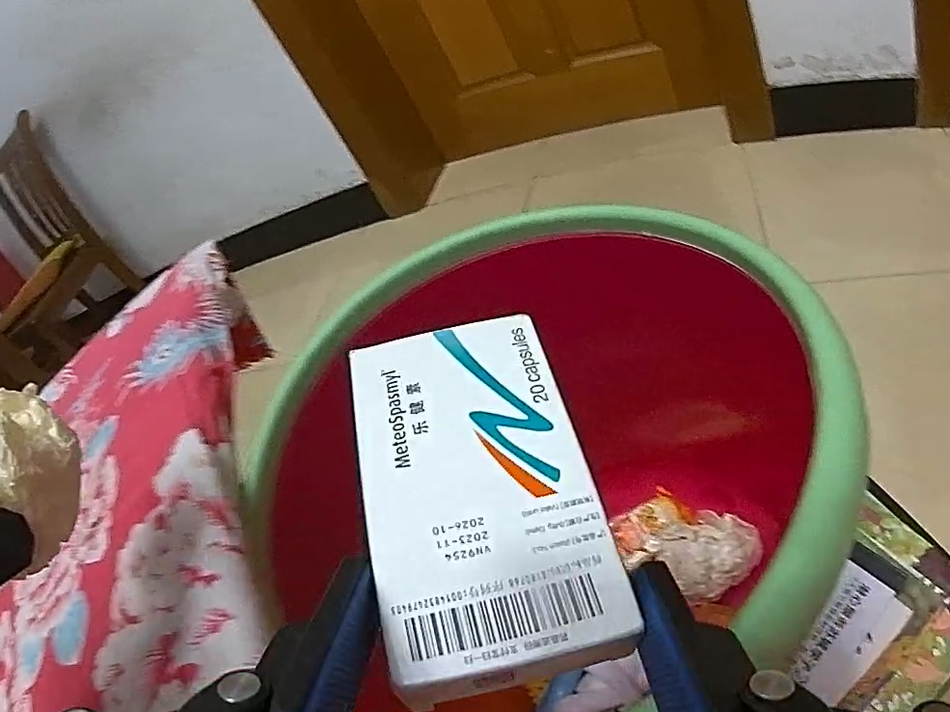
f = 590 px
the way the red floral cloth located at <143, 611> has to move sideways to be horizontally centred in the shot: right.
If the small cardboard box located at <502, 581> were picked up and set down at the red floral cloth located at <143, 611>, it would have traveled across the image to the left.
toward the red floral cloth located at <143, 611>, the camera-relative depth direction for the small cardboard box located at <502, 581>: farther
